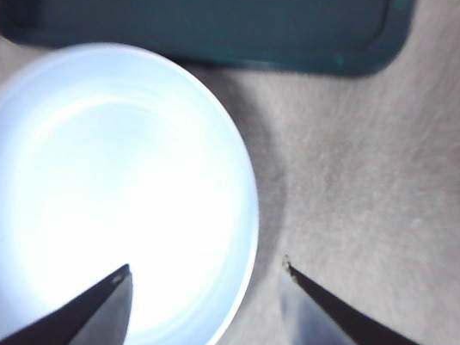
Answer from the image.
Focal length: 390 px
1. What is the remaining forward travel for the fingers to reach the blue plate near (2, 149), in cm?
around 16.0 cm
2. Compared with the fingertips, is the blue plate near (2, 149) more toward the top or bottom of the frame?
top
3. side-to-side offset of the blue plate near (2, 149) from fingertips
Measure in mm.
left: 142 mm
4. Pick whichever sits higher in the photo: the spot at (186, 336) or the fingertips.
the fingertips
